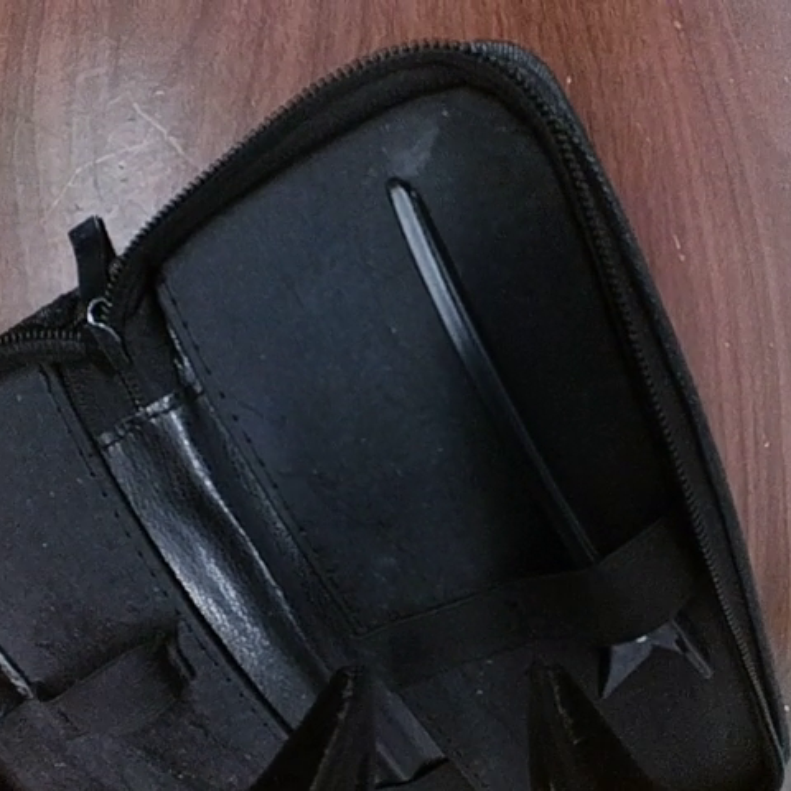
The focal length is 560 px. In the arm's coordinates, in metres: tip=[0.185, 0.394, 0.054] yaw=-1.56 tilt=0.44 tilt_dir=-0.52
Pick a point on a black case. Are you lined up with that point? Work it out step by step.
Black case: at (345, 465)
Going straight down, the gripper lands at: (421, 624)
Offset right in the image ~ -0.016 m
Offset up in the image ~ 0.038 m
Image right, in the arm's axes = (cos(yaw), sin(yaw)) = (cos(-1.56), sin(-1.56)) = (0.011, -1.000)
Image up, in the arm's axes = (-sin(yaw), cos(yaw)) = (1.000, 0.011)
Move = offset right * image right + offset up * image up = -0.016 * (0.011, -1.000) + 0.038 * (1.000, 0.011) = (0.038, 0.016) m
New position = tip + move = (0.185, 0.394) + (0.038, 0.016) = (0.223, 0.410) m
Length of the move = sqrt(0.038**2 + 0.016**2) = 0.041 m
Lined up (within 0.02 m)? 0.041 >= 0.02, so no
